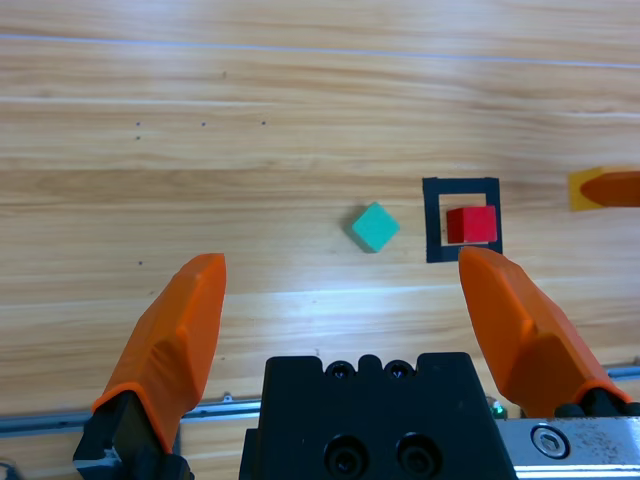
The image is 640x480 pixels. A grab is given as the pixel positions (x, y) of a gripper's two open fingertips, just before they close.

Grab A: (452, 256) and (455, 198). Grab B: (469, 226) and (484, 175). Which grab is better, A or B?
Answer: A

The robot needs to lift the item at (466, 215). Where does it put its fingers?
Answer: [[441, 250], [490, 202]]

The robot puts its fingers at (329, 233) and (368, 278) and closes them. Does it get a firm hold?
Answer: No

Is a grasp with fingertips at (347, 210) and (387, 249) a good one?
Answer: Yes

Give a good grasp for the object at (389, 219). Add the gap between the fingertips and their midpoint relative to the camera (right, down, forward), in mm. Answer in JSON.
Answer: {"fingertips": [[348, 210], [387, 248]], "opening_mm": 62, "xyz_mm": [56, -15, 451]}

